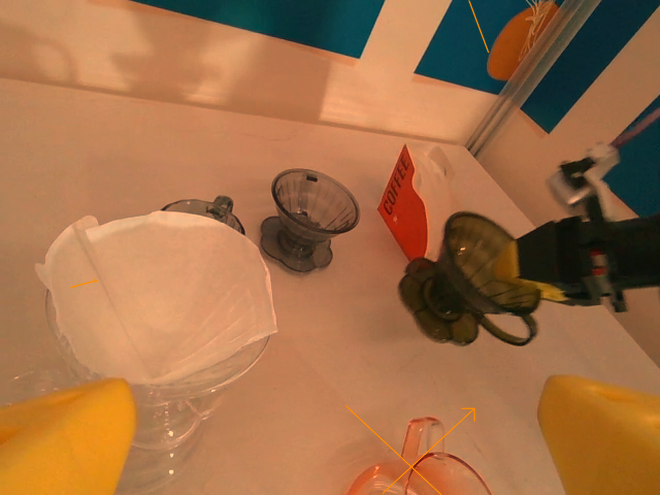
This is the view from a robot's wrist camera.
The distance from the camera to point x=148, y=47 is 57 centimeters.
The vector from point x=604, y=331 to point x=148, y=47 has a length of 82 centimeters.
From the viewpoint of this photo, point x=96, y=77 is 58 centimeters away.
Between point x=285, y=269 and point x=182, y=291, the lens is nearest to point x=182, y=291.
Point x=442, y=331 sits 36 centimeters from the camera.
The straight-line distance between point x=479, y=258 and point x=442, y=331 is 7 centimeters.
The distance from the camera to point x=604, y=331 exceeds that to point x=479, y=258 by 29 centimeters.
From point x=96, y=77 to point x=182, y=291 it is 50 centimeters.
